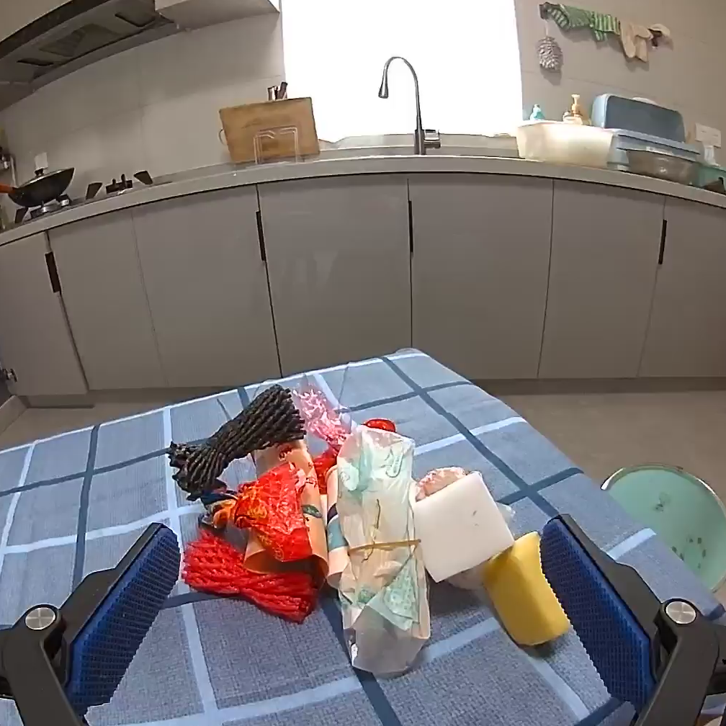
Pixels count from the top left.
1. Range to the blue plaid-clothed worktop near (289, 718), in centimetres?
about 22.3 centimetres
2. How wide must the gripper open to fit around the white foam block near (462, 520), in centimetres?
about 5.5 centimetres
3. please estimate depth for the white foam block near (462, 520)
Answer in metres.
about 0.260 metres
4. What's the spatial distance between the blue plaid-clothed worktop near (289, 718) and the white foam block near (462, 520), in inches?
about 6.6 inches
